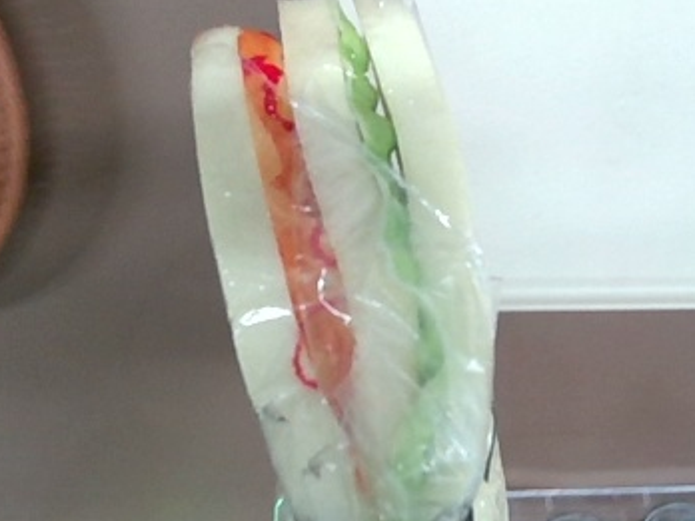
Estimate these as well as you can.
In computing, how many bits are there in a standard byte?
Eight bits
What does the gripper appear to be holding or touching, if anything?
Apparently the wrapped sandwich
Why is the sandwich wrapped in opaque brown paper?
It isn't in brown paper; its wrapping is clear and see-through.
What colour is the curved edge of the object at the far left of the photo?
It is orange-brown.
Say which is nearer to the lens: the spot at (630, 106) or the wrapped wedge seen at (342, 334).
Pretty sure it's the wrapped wedge seen at (342, 334).
